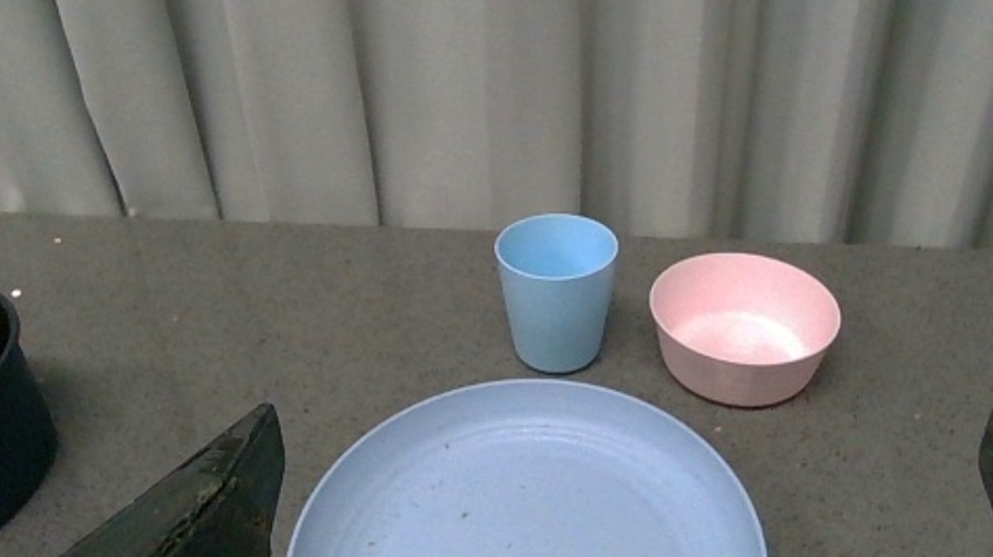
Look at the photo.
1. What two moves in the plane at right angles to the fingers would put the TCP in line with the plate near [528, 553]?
Left 1.7 centimetres and down 27.7 centimetres.
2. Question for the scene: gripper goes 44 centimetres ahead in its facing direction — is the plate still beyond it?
No.
